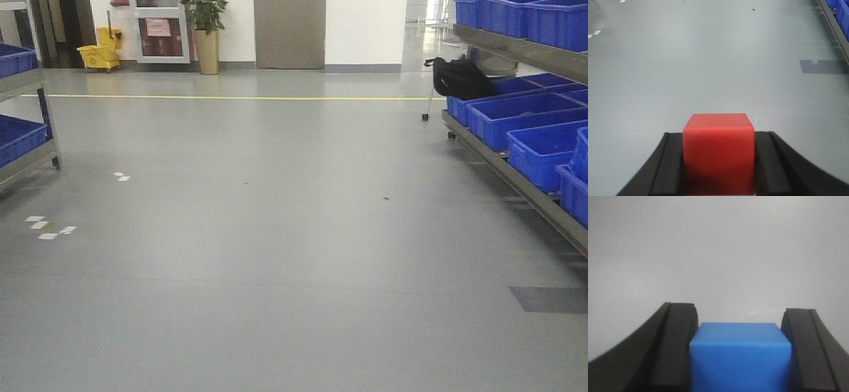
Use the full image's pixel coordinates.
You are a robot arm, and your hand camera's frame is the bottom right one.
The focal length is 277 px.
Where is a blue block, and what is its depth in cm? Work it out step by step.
Pixel: (740, 369)
Endpoints: (691, 367), (789, 367)
Apparent size = 789 − 691 = 98 px
Actual size ≈ 3.3 cm
Distance from the camera = focal length × actual size / apparent size = 277 × 3.3 / 98 = 9.3 cm
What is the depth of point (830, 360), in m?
0.087
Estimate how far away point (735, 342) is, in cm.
9.4
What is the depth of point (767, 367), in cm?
9.4
